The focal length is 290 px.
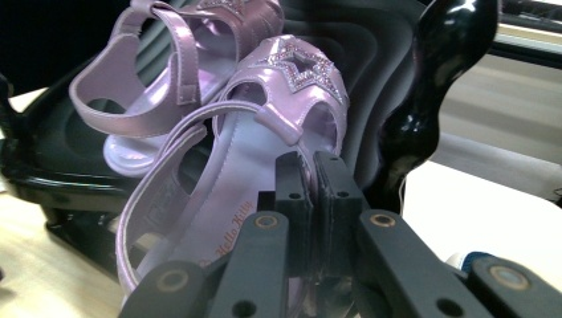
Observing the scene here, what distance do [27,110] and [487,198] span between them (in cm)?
50.8

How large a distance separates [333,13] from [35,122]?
258 mm

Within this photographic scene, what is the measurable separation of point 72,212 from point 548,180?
1830 millimetres

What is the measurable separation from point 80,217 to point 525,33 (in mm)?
1378

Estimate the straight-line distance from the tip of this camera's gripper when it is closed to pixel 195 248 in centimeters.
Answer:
5.3

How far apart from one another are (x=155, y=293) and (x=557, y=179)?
1.855 meters

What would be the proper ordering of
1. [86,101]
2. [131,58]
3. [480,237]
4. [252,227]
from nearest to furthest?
[252,227]
[86,101]
[131,58]
[480,237]

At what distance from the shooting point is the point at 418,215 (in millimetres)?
345

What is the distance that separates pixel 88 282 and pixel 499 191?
496mm

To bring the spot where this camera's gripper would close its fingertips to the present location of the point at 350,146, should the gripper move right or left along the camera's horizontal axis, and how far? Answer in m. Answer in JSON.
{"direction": "right", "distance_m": 0.038}

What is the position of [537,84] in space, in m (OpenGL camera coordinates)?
(1.042, 0.302, -1.161)

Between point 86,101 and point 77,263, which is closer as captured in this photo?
point 86,101

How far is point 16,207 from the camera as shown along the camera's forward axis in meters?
0.289

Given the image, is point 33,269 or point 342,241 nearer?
point 342,241

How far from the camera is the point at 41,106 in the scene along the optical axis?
225 millimetres

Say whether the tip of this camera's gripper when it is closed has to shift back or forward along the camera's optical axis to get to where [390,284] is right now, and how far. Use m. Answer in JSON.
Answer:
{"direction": "back", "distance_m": 0.058}

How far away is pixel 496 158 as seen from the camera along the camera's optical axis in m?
1.472

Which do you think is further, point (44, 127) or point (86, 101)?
point (44, 127)

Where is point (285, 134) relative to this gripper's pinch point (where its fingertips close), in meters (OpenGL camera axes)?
(-0.007, 0.015, 0.017)

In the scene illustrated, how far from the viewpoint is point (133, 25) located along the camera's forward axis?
0.565 ft

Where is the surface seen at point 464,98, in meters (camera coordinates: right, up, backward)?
(0.882, 0.287, -1.371)

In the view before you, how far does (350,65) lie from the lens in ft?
0.759

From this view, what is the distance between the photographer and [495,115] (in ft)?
4.316

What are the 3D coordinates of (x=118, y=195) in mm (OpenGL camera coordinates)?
(-98, -22, -174)

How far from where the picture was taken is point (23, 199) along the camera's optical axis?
0.598 ft

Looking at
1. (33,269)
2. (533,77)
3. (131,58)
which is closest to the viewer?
(131,58)

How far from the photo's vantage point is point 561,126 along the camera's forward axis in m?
1.173
